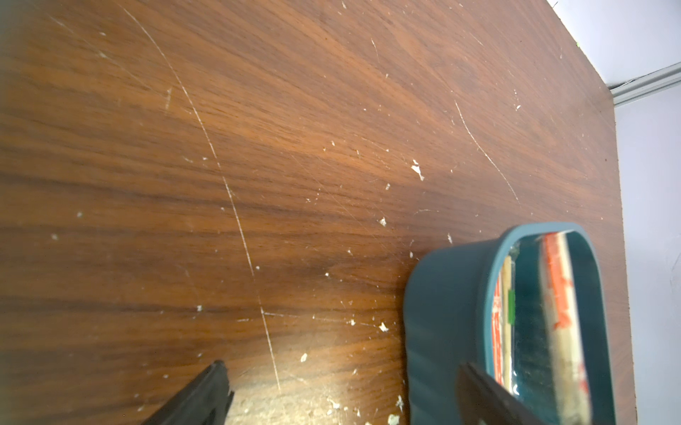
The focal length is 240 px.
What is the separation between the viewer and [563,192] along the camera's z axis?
1.130 ft

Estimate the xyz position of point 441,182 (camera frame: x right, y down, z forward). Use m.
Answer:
(0.084, -0.036, 0.201)

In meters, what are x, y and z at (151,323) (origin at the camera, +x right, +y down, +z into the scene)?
(-0.078, 0.037, 0.099)

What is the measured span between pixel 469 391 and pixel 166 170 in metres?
0.145

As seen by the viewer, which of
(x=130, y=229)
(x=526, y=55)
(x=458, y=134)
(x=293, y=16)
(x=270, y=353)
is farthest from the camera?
(x=526, y=55)

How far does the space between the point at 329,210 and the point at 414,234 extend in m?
0.072

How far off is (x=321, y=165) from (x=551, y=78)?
0.422 metres

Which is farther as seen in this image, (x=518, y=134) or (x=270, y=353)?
(x=518, y=134)

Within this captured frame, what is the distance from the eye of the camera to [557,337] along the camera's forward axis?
188mm

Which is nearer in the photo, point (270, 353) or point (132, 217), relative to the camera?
point (132, 217)

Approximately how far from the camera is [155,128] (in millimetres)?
104

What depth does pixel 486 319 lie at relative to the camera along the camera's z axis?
0.104 m

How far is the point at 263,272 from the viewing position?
123mm

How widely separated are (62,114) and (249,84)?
0.074m

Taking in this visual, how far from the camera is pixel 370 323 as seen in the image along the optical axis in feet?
0.504

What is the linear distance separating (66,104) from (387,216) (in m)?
0.161

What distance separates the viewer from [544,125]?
1.076 ft

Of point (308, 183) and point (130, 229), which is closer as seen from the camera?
point (130, 229)

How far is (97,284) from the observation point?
91 mm

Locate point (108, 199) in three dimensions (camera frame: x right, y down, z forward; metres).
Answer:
(-0.092, -0.011, 0.095)

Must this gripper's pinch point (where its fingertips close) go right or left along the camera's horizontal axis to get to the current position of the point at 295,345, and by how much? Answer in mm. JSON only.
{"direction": "left", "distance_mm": 25}

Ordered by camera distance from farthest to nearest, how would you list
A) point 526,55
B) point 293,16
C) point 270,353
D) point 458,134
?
1. point 526,55
2. point 458,134
3. point 293,16
4. point 270,353

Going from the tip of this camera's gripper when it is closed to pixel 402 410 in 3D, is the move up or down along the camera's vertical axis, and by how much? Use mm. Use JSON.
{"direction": "down", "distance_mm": 65}

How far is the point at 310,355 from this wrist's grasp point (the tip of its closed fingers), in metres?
0.043

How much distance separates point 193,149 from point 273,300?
3.09 inches

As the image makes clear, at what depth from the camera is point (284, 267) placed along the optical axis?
128 millimetres

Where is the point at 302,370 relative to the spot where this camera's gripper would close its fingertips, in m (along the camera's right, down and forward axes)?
(-0.021, 0.021, 0.033)
